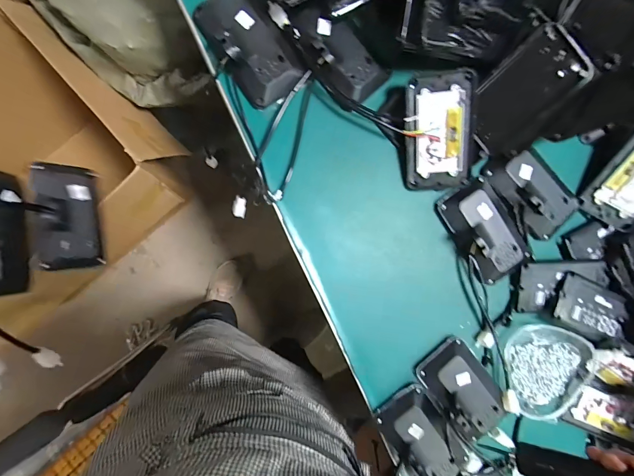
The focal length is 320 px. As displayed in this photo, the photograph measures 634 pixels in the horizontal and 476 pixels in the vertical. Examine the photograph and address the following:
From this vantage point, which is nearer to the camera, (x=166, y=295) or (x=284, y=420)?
(x=284, y=420)

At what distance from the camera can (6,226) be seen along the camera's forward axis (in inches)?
15.56

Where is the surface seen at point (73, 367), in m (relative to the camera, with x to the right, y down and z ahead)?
(-0.849, 0.453, 1.114)

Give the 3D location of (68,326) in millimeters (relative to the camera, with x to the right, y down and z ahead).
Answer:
(-859, 306, 1106)

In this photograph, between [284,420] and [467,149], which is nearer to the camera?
[284,420]

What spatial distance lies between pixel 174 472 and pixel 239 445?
0.059m

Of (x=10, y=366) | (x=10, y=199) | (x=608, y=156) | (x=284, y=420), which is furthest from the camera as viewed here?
(x=10, y=366)

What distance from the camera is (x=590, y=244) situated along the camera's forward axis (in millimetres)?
537

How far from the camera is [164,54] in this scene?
2.134 feet

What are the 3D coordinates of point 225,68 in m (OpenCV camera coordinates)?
(-0.128, -0.236, 0.446)

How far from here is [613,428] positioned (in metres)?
0.530

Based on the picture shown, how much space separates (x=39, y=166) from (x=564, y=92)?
74.1 cm

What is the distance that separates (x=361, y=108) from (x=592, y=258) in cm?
45.8

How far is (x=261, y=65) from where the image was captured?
1.442ft

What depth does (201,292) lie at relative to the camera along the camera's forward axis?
1.250 metres

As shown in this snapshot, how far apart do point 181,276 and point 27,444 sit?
2.173 feet

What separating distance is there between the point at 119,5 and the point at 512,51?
0.637 m

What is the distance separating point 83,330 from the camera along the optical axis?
3.709 feet

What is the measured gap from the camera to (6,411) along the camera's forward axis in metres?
1.012

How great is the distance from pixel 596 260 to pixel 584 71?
0.994 ft

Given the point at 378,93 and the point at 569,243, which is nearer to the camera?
the point at 378,93

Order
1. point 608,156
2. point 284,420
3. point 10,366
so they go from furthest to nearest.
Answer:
point 10,366
point 608,156
point 284,420

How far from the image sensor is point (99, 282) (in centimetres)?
114.5
